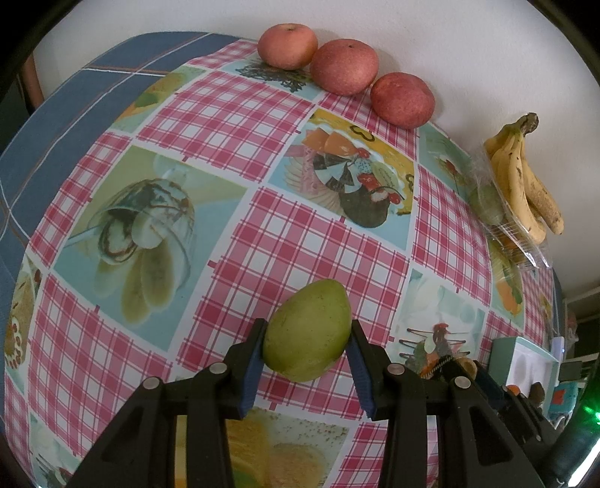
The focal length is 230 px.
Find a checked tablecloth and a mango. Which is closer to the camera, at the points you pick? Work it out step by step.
Checked tablecloth: at (263, 240), depth ≈ 13.9 cm
Mango: at (308, 332), depth ≈ 9.3 cm
Depths: 9.3 < 13.9
Answer: mango
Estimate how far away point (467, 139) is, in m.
0.26
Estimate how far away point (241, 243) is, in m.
0.14
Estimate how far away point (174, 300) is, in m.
0.12
